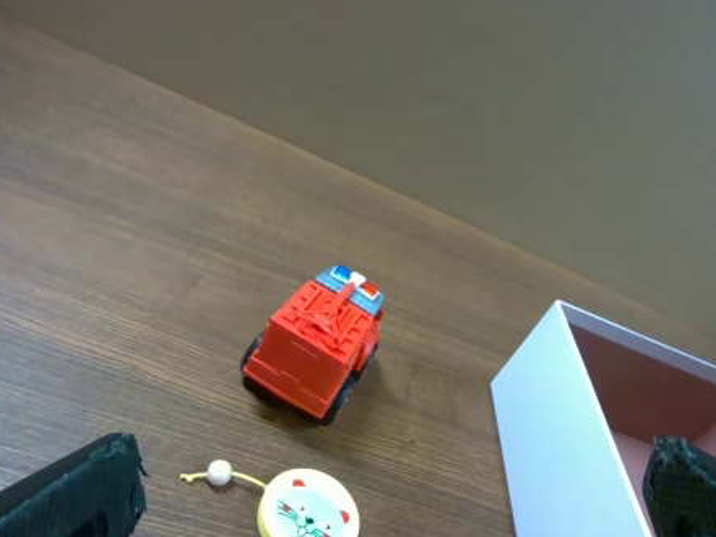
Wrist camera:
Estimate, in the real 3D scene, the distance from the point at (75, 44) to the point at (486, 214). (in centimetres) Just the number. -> 48.9
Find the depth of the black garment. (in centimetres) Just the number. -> no black garment in view
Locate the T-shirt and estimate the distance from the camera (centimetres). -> no T-shirt visible
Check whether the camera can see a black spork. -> no
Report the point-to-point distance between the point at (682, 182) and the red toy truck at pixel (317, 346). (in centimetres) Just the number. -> 51.5
